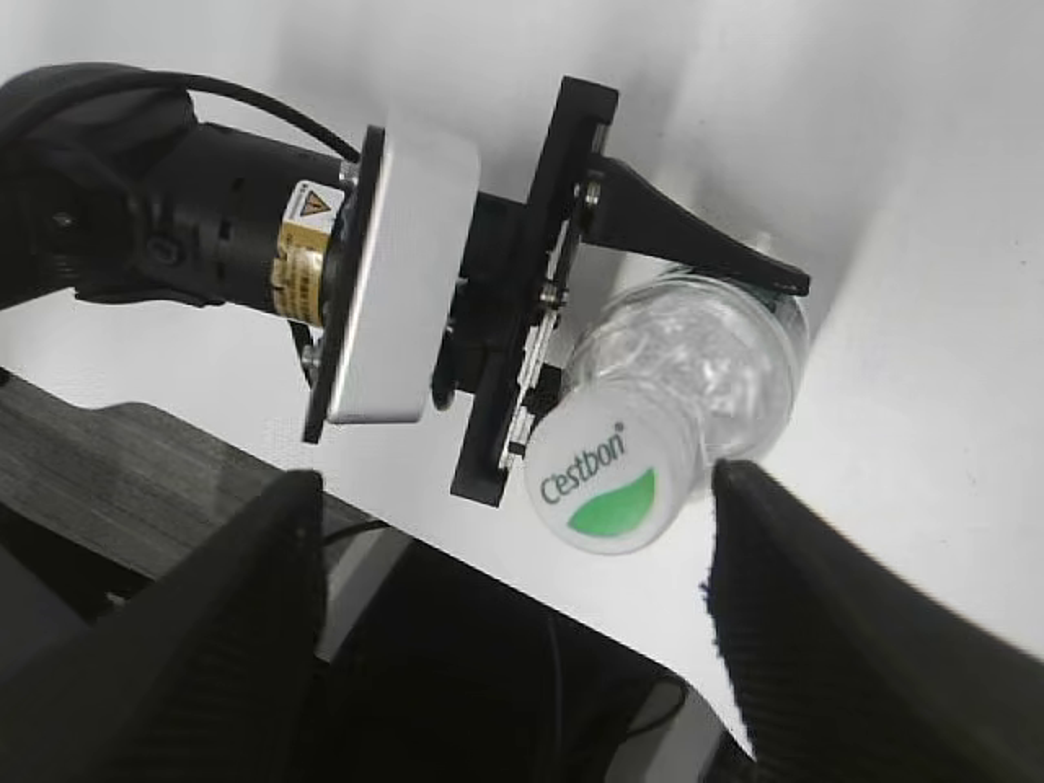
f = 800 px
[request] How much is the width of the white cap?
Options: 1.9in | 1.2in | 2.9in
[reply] 1.2in
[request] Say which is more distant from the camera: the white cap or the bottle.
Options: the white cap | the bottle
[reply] the bottle
